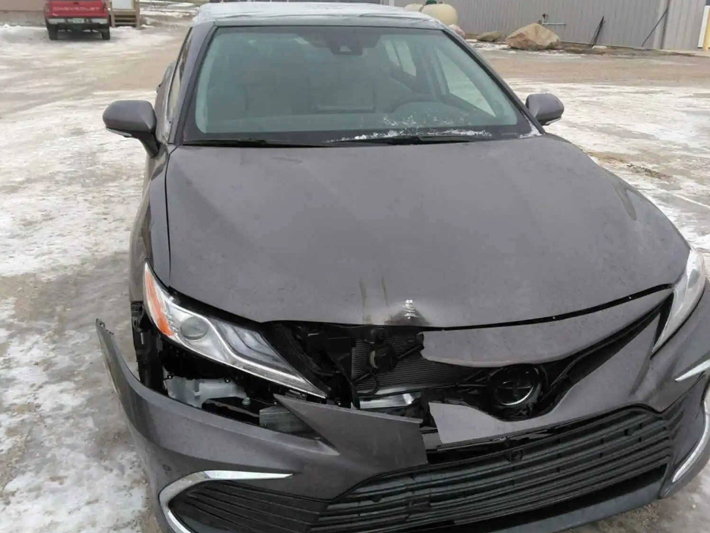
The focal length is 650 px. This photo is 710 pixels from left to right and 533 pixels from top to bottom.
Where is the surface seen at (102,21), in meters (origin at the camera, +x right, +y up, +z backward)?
(-9.09, 8.83, -23.37)

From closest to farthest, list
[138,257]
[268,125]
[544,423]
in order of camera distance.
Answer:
[544,423] → [138,257] → [268,125]

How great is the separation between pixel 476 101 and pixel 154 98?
802 centimetres

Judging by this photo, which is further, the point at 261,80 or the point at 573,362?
the point at 261,80

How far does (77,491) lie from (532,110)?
8.59 ft

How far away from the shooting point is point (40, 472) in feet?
7.86

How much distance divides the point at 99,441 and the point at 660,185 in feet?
17.4

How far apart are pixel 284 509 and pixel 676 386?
1.10 m

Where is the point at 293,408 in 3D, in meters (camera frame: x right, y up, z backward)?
(-0.15, -0.35, -1.61)

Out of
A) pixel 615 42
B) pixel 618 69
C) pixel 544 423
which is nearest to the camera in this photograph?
pixel 544 423

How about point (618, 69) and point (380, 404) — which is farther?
point (618, 69)

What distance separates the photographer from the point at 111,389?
2.87m

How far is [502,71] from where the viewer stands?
15566 mm

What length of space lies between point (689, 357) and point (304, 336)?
1.09 meters

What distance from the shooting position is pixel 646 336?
5.89 feet

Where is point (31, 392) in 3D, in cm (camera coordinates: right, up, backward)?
(-140, -54, -286)

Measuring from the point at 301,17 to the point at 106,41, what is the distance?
2296cm

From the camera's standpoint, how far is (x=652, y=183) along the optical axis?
599 centimetres

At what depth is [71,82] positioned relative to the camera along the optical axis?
13080 millimetres

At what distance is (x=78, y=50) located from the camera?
66.4 ft

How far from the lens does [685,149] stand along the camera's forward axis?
7572 mm

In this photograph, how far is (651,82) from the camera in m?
14.0

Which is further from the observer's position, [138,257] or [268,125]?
[268,125]
